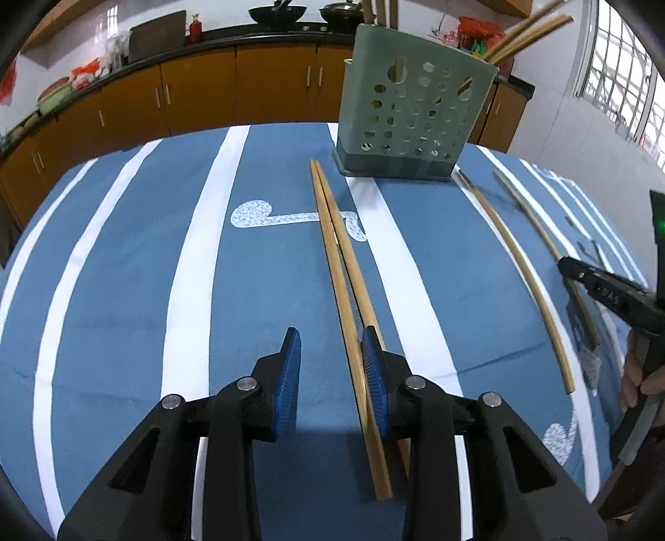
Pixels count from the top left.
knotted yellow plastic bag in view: 0
